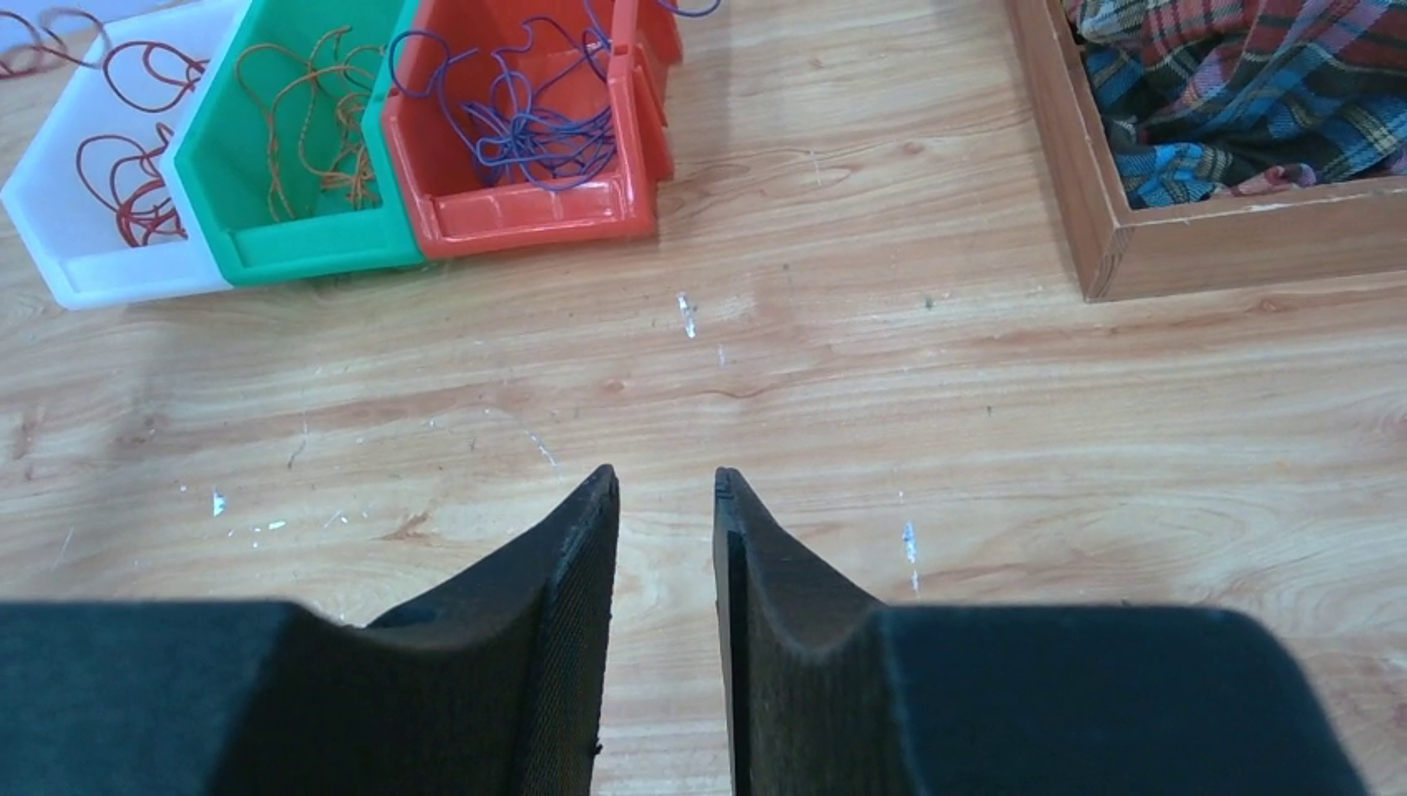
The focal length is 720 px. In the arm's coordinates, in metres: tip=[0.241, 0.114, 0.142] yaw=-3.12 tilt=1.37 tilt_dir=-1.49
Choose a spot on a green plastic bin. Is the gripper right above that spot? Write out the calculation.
Green plastic bin: at (339, 241)
Going straight down, the gripper lands at: (775, 614)
Offset right in the picture ≈ -0.205 m
Offset up in the picture ≈ 0.183 m
Picture right, in the arm's axes = (cos(yaw), sin(yaw)) = (cos(-3.12), sin(-3.12)) = (-1.000, -0.022)
Picture up, in the arm's axes = (-sin(yaw), cos(yaw)) = (0.022, -1.000)
Move = offset right · picture right + offset up · picture up = -0.205 · (-1.000, -0.022) + 0.183 · (0.022, -1.000) = (0.209, -0.178) m
New position = tip + move = (0.241, 0.114) + (0.209, -0.178) = (0.450, -0.064) m
Length of the move = √(0.209² + (-0.178)²) = 0.275 m
Lined up (within 0.02 m)? 0.275 ≥ 0.02, so no
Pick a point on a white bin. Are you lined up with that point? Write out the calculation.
White bin: at (100, 272)
Going straight down, the gripper lands at: (775, 614)
Offset right in the picture ≈ -0.367 m
Offset up in the picture ≈ 0.195 m
Picture right, in the arm's axes = (cos(yaw), sin(yaw)) = (cos(-3.12), sin(-3.12)) = (-1.000, -0.022)
Picture up, in the arm's axes = (-sin(yaw), cos(yaw)) = (0.022, -1.000)
Move = offset right · picture right + offset up · picture up = -0.367 · (-1.000, -0.022) + 0.195 · (0.022, -1.000) = (0.371, -0.187) m
New position = tip + move = (0.241, 0.114) + (0.371, -0.187) = (0.612, -0.073) m
Length of the move = √(0.371² + (-0.187)²) = 0.415 m
Lined up (within 0.02 m)? 0.415 ≥ 0.02, so no
